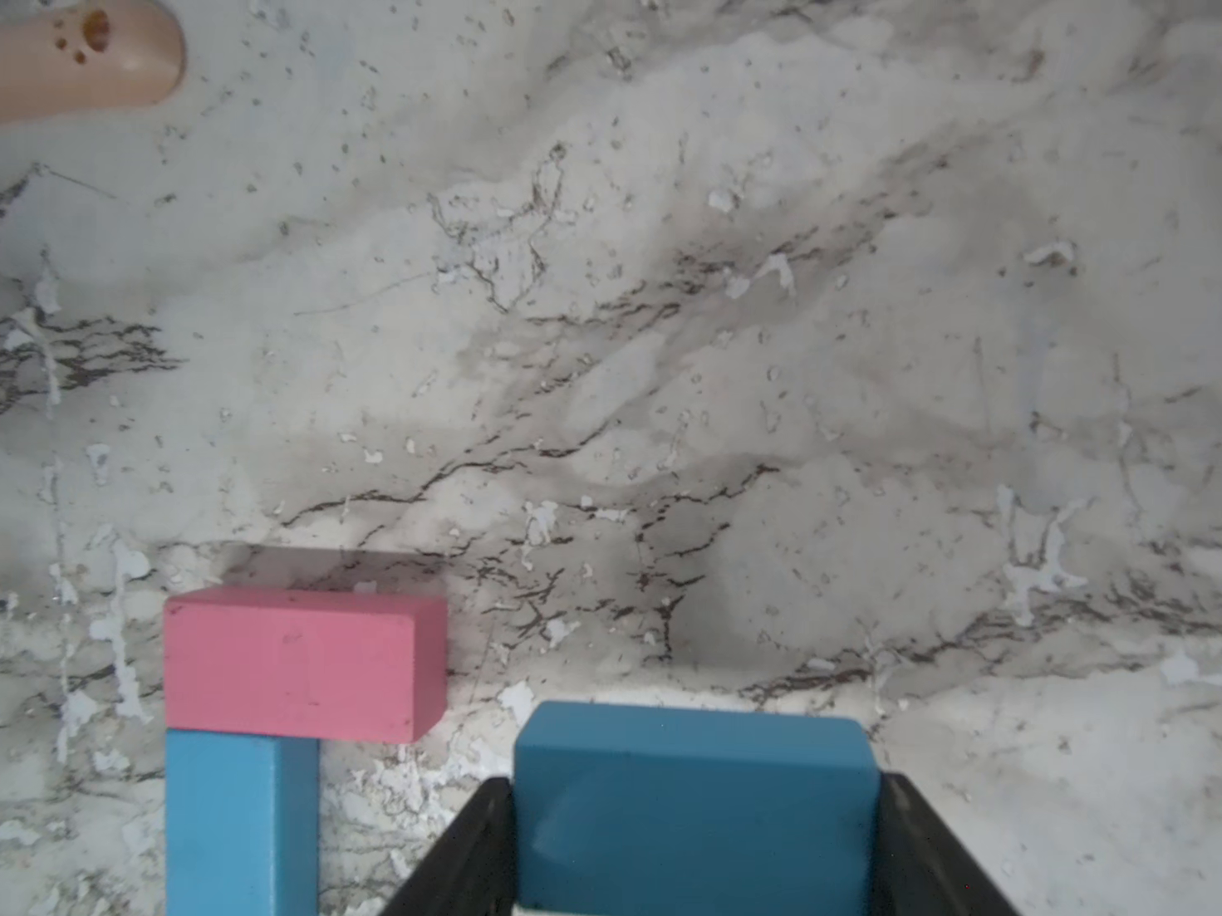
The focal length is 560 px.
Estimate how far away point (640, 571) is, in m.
0.14
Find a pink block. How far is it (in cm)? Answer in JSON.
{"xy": [301, 664], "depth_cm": 12.6}
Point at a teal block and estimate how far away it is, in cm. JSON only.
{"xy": [694, 820], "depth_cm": 8.7}
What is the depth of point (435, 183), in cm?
13.4
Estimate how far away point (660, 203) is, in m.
0.13
